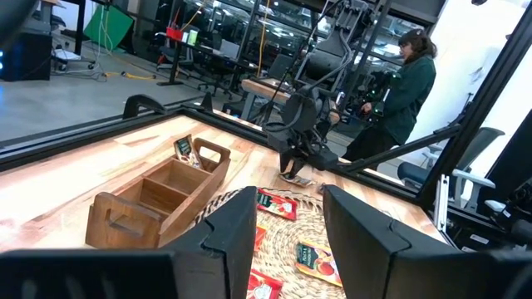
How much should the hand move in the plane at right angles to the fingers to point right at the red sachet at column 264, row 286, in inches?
1 to the left, 7 down
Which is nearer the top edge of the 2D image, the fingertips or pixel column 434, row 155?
pixel column 434, row 155
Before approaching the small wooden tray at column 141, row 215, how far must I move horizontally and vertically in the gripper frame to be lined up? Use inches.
5 to the left, 4 down
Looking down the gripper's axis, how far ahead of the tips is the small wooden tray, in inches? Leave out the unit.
5
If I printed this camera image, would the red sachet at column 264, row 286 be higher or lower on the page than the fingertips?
lower
